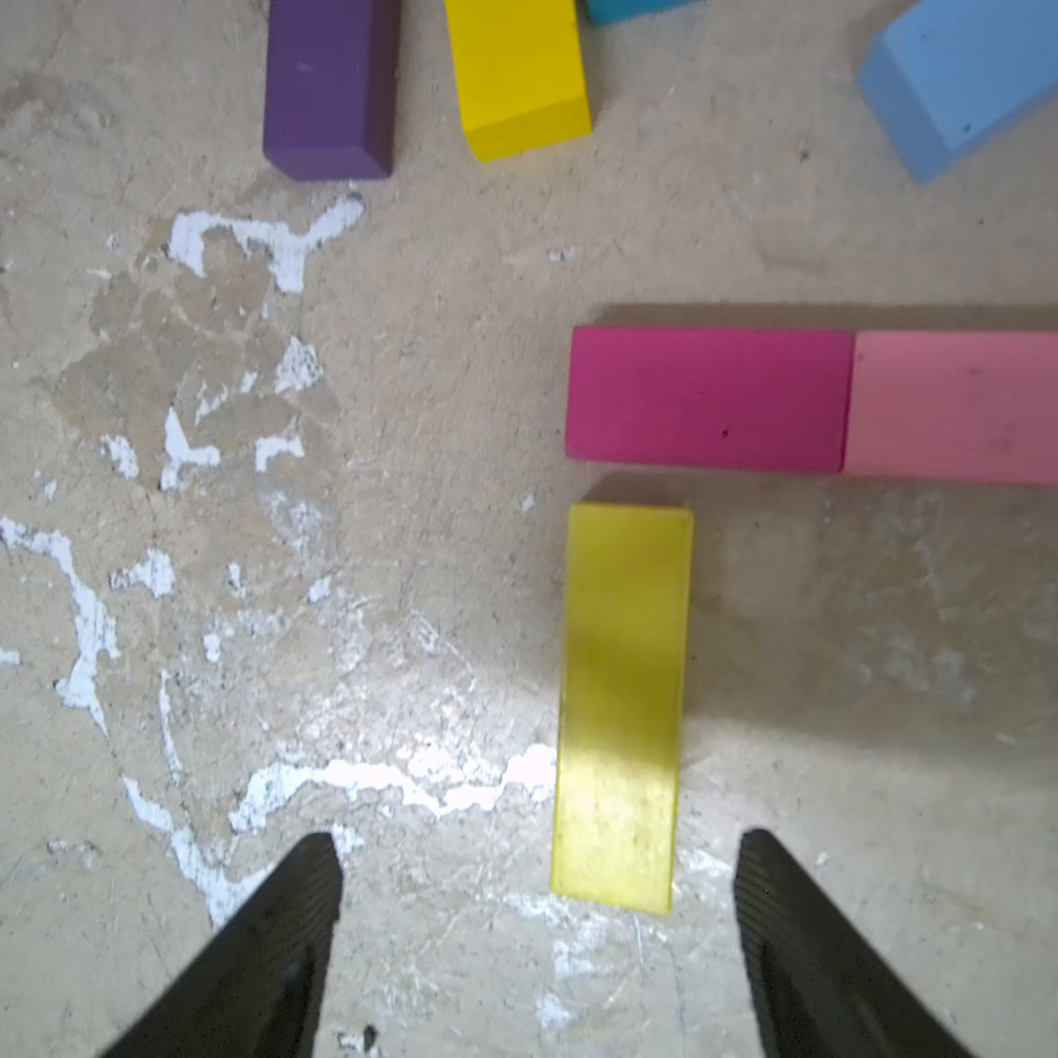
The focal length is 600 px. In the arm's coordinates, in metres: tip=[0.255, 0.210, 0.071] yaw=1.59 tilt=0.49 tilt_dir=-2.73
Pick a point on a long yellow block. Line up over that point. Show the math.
Long yellow block: pixel (622, 707)
Where the gripper would land: (573, 750)
Error right in the image ≈ 0.012 m
Error up in the image ≈ 0.010 m
Image right, in the arm's axes = (cos(yaw), sin(yaw)) = (cos(1.59), sin(1.59)) = (-0.019, 1.000)
Image up, in the arm's axes = (-sin(yaw), cos(yaw)) = (-1.000, -0.019)
Move = error right · image right + error up · image up = 0.012 · (-0.019, 1.000) + 0.010 · (-1.000, -0.019) = (-0.010, 0.012) m
New position = tip + move = (0.255, 0.210) + (-0.010, 0.012) = (0.245, 0.222) m
Length of the move = √((-0.010)² + 0.012²) = 0.016 m
Lined up already (within 0.02 m)? 0.016 < 0.02, so yes
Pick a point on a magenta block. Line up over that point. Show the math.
Magenta block: pixel (709, 398)
Where the gripper would land: (573, 750)
Error right in the image ≈ 0.030 m
Error up in the image ≈ 0.076 m
Image right, in the arm's axes = (cos(yaw), sin(yaw)) = (cos(1.59), sin(1.59)) = (-0.019, 1.000)
Image up, in the arm's axes = (-sin(yaw), cos(yaw)) = (-1.000, -0.019)
Move = error right · image right + error up · image up = 0.030 · (-0.019, 1.000) + 0.076 · (-1.000, -0.019) = (-0.077, 0.029) m
New position = tip + move = (0.255, 0.210) + (-0.077, 0.029) = (0.178, 0.239) m
Length of the move = √((-0.077)² + 0.029²) = 0.082 m
Lined up already (within 0.02 m)? 0.082 ≥ 0.02, so no
